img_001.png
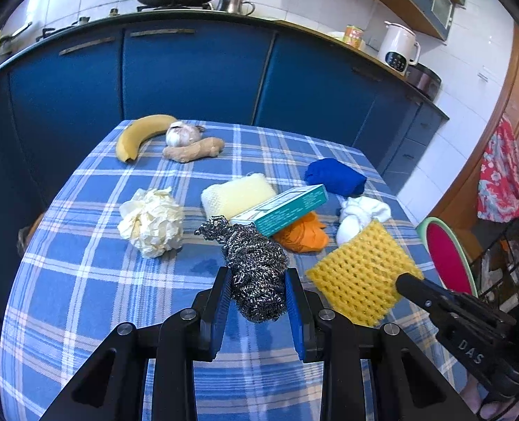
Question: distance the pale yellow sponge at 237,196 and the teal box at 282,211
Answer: Around 62 millimeters

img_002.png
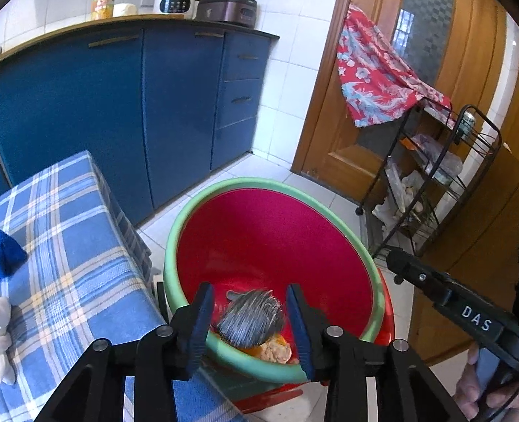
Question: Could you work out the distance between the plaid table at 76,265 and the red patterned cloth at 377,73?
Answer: Around 1151 millimeters

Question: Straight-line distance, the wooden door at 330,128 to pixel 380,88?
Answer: Around 384 millimeters

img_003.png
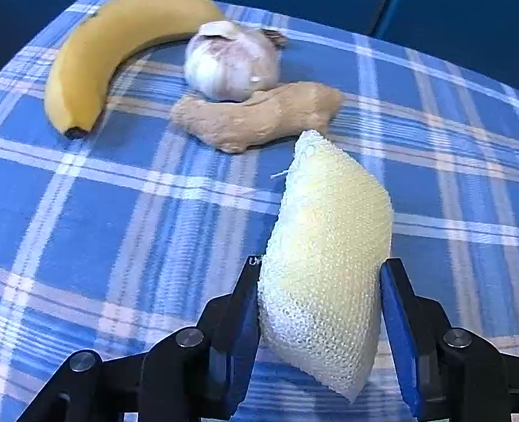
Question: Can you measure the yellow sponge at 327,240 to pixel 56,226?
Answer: Around 118 millimeters

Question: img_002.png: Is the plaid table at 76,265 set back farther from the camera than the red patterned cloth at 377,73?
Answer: No

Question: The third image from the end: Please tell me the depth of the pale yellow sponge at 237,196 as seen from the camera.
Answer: Around 230 millimeters

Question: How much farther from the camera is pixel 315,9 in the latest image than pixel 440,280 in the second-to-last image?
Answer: 321 millimeters

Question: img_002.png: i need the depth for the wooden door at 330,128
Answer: Around 1107 millimeters

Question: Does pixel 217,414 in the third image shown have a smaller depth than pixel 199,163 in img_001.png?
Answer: Yes

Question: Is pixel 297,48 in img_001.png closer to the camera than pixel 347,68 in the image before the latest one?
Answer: Yes

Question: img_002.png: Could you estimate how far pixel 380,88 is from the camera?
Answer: Around 769 millimeters

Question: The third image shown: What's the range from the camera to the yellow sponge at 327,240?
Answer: Around 114 millimeters

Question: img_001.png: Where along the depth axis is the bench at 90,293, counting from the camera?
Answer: Around 134 millimeters

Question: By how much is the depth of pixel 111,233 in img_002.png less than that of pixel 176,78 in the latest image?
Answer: 33 millimeters

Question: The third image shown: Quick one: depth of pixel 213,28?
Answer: Around 184 millimeters

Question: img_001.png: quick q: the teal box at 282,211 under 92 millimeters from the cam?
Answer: No

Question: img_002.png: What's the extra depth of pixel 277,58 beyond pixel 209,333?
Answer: Around 877 millimeters

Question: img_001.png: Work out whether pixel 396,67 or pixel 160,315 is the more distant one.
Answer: Pixel 396,67

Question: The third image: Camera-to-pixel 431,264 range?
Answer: Around 164 millimeters

